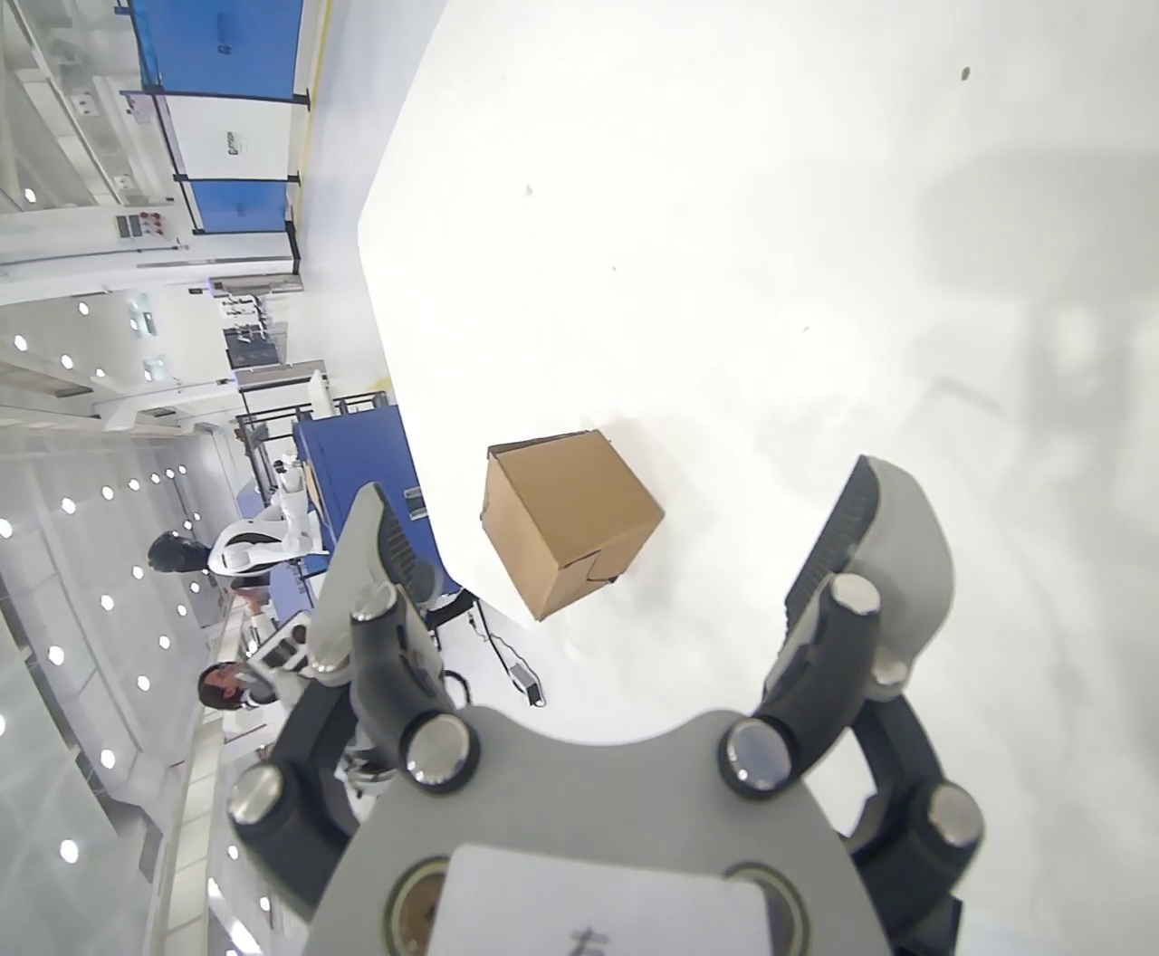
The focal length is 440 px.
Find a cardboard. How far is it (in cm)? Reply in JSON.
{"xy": [569, 516], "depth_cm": 25.3}
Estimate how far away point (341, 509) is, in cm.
123.3
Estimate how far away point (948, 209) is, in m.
0.136
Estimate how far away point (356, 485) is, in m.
1.246
